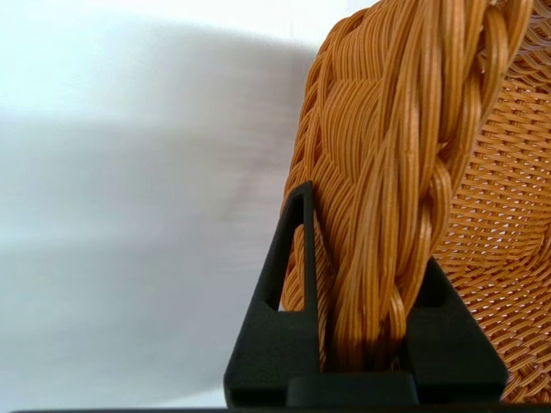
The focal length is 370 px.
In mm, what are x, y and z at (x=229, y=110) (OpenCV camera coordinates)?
(-22, -47, 186)

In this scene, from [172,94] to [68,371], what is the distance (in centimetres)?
13.7

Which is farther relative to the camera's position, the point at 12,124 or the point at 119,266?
the point at 119,266

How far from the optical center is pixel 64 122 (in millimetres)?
155

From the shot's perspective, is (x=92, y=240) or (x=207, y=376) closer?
(x=92, y=240)

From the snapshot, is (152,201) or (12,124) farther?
(152,201)

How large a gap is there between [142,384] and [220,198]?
107 mm

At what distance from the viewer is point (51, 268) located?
167 mm

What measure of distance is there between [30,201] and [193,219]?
0.067 metres

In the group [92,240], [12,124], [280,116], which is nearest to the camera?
[12,124]

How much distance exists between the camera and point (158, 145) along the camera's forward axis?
17.4 cm

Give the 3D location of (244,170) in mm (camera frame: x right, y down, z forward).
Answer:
(-16, -19, 198)

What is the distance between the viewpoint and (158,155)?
0.175 metres

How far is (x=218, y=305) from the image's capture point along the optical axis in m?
0.214

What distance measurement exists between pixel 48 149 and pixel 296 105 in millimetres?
116

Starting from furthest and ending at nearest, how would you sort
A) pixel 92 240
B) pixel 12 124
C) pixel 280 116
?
pixel 280 116, pixel 92 240, pixel 12 124

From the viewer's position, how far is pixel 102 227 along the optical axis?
17.2 centimetres

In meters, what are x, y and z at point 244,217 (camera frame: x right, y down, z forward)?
(-0.016, 0.006, 0.206)

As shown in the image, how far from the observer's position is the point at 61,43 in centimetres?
14.9

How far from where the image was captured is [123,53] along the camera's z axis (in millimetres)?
158

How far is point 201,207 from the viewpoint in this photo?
7.58 inches

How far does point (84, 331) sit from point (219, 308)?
6.6 cm
